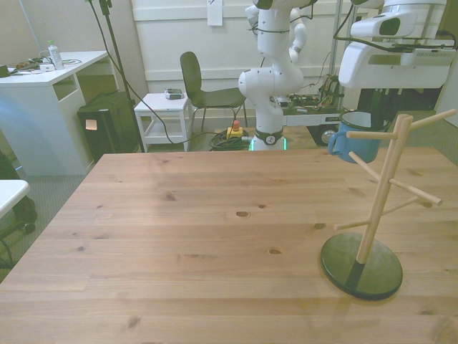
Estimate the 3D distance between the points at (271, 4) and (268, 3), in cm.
1.4
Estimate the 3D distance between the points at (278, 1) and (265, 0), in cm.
3.8
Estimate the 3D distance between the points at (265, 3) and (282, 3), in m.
0.053
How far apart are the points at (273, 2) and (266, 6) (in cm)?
2.3
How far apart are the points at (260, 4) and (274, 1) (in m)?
0.039
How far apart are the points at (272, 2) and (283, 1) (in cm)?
3.4
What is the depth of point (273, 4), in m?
0.817
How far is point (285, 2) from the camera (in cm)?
81.5
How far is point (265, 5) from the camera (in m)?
0.815
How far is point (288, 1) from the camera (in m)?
0.812
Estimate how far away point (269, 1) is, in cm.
79.9
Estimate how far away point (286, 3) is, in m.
0.823
